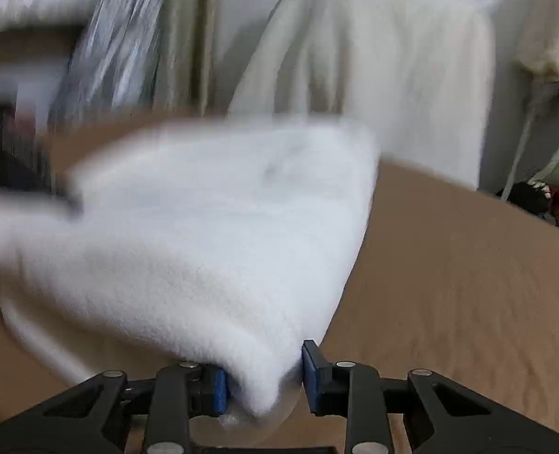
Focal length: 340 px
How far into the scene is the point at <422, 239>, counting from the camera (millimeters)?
About 434 mm.
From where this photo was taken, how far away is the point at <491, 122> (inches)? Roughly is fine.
About 41 in.
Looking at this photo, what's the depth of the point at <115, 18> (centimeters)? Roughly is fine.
About 103 cm.
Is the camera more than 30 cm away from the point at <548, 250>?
Yes.
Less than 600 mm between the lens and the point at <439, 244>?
Yes.
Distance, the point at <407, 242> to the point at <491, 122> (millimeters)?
About 958 mm.
